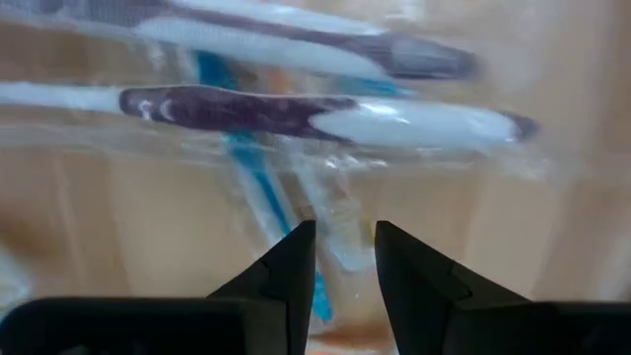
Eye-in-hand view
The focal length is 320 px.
What move in the plane perpendicular to the gripper's axis makes the tool tip face the blue-handled toothbrush at (250, 169) head-on (m)? A rough figure will do. Reply in plain English. I'd say 0.03 metres to the left and 0.02 metres up.
If the end effector travels 0.02 metres straight along where it's pointed, does it stop short of the blue-handled toothbrush at (250, 169)? no
